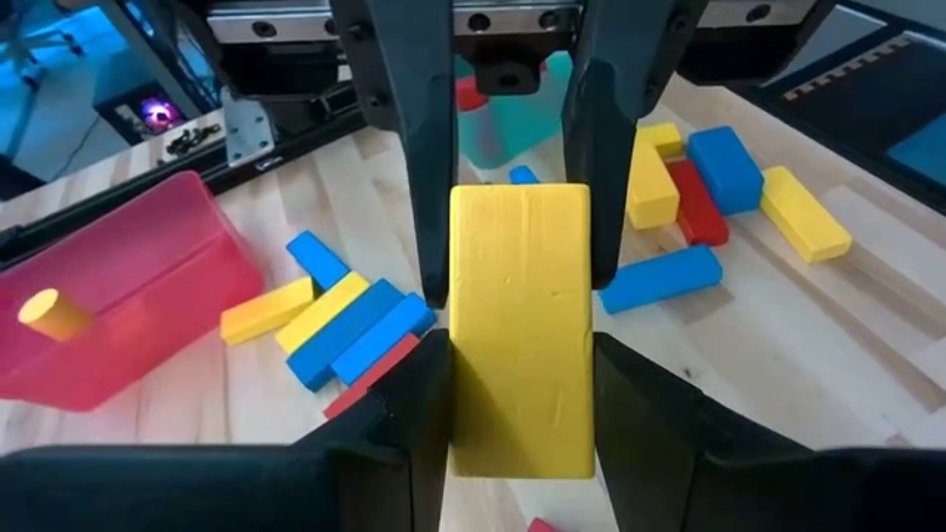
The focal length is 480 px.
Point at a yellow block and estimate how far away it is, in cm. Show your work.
Location: (521, 226)
Opposite edges: (519, 186), (522, 476)
Apparent size = √((522 - 519)² + (476 - 186)²) = 290 px
Real size ≈ 5.9 cm
Depth = focal length · real size / apparent size = 480 · 5.9 / 290 = 9.8 cm
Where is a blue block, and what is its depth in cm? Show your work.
Location: (717, 152)
Opposite edges: (705, 131), (750, 208)
Apparent size = √((750 - 705)² + (208 - 131)²) = 89 px
Real size ≈ 6.7 cm
Depth = focal length · real size / apparent size = 480 · 6.7 / 89 = 36.1 cm
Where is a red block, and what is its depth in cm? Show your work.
Location: (701, 222)
Opposite edges: (679, 212), (711, 196)
Apparent size = √((711 - 679)² + (212 - 196)²) = 36 px
Real size ≈ 2.4 cm
Depth = focal length · real size / apparent size = 480 · 2.4 / 36 = 32.0 cm
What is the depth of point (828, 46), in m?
1.601
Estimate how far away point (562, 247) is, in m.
0.098
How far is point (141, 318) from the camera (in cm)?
34.4
